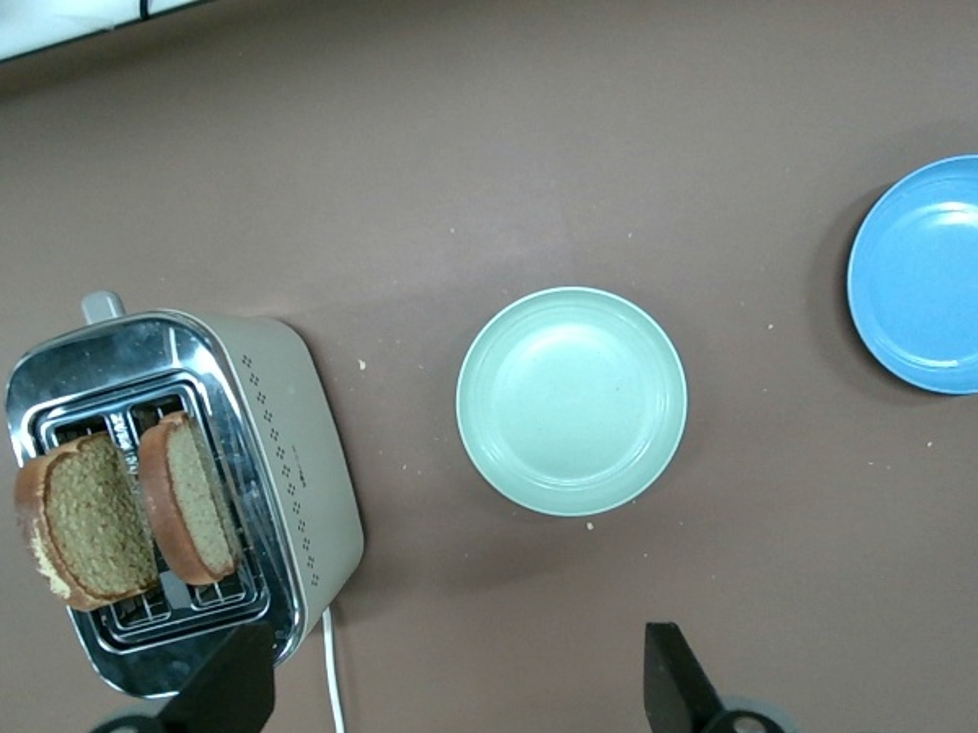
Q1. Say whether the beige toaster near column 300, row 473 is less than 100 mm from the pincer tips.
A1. no

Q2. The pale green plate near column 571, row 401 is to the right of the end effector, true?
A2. yes

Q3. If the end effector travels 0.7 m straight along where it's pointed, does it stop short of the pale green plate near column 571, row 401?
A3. no

